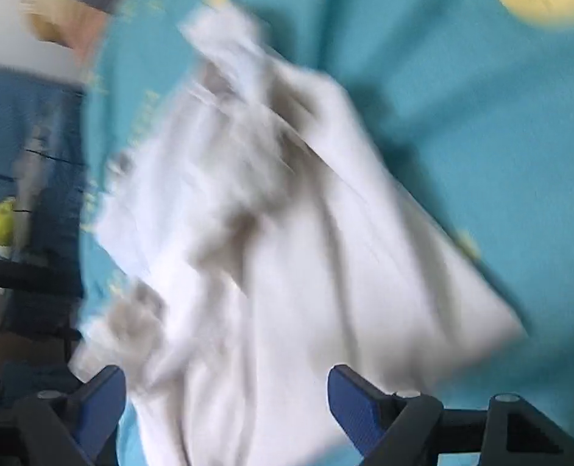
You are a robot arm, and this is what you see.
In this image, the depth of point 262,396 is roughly 9.2 in.
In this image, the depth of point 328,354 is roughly 8.3 in.
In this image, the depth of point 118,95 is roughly 26.0 in.
